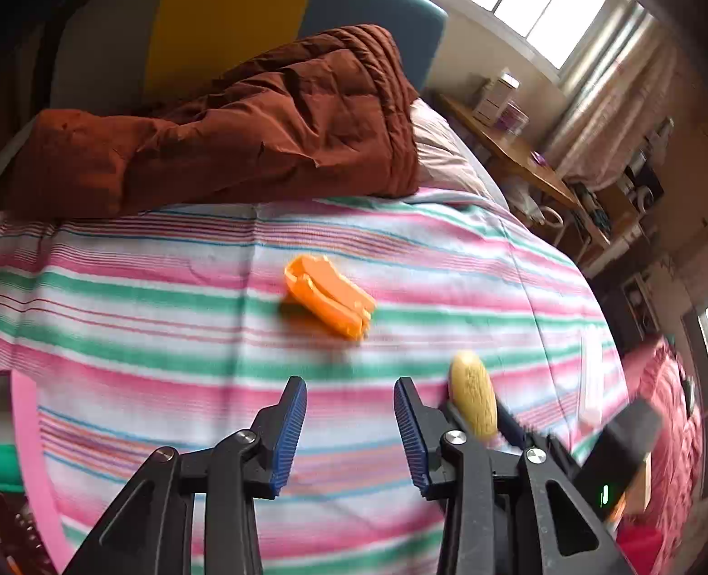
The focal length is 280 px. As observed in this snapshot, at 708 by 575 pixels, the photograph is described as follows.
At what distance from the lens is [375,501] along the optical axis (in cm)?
13.9

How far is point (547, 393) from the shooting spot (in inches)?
9.44

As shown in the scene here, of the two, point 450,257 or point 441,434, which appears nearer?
point 441,434

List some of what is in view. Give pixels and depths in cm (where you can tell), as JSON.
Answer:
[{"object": "pink-rimmed tray", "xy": [31, 450]}, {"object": "brown quilt", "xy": [228, 124], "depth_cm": 18.7}]

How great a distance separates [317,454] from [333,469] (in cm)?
1.4

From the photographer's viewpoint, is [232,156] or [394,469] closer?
[394,469]

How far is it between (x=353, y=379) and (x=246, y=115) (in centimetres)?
23.3

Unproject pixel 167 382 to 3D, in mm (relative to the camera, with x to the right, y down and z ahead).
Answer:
(-114, 56, 136)

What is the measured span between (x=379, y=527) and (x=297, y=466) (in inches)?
2.72

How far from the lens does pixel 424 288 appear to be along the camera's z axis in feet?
0.819

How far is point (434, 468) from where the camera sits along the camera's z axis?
0.065m

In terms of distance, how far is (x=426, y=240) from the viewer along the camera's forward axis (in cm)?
28.6

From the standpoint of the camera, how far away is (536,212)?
794mm

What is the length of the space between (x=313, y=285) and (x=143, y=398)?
13.6cm

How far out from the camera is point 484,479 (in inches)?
2.12

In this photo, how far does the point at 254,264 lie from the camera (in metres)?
0.199

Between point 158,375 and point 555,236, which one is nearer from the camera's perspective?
point 158,375

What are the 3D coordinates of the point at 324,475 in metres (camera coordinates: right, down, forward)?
(-0.018, 0.113, 0.140)
